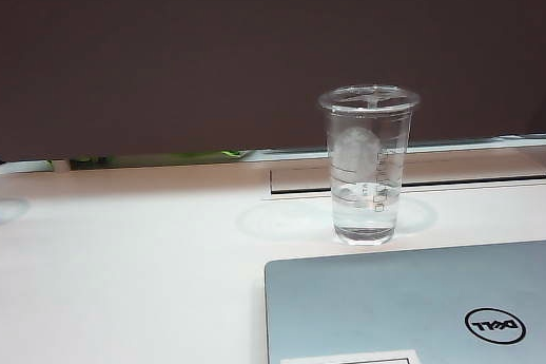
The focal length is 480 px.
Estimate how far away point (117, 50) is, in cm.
65.1
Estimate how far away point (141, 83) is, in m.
0.675
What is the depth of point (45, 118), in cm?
69.5
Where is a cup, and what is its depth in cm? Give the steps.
Location: (368, 166)
Edge pixels: (368, 85), (368, 244)
Span in pixels = 244 - 85 = 159 px
Real span: about 15.8 cm
Distance from the camera = focal length * real span / span in pixels = 480 * 15.8 / 159 = 47.7 cm
